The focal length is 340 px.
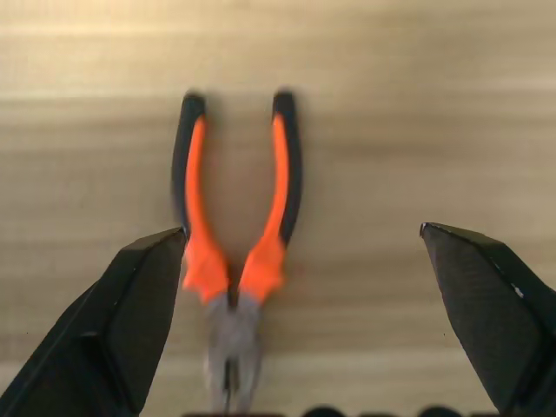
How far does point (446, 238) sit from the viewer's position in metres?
0.09

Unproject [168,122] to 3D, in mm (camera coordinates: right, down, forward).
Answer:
(-56, -46, 182)

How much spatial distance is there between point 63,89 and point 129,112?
3.9 centimetres

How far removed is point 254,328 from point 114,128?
0.414 feet

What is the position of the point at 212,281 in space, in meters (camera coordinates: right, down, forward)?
(-0.028, 0.033, 0.154)

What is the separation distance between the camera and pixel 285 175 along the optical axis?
16.6 cm

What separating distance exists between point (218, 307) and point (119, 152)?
9.6 centimetres

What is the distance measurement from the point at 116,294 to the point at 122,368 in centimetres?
1.4

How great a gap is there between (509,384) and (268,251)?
10.4cm

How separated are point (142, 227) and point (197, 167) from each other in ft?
0.14

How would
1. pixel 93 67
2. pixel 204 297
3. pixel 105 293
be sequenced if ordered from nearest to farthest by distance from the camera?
pixel 105 293
pixel 204 297
pixel 93 67

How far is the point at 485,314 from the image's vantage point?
0.07m

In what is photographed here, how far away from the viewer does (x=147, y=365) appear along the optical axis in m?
0.07

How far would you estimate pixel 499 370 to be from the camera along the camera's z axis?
0.07 m

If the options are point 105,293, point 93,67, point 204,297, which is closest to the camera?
point 105,293

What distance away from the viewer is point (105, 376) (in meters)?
0.06

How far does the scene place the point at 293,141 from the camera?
0.17m

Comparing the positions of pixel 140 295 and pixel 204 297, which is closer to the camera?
pixel 140 295

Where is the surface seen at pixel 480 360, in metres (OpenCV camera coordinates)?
(0.046, 0.034, 0.076)

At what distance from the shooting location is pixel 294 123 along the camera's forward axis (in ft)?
0.58

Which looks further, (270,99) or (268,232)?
(270,99)

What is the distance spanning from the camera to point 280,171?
16.6 cm

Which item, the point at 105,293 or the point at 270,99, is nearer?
the point at 105,293
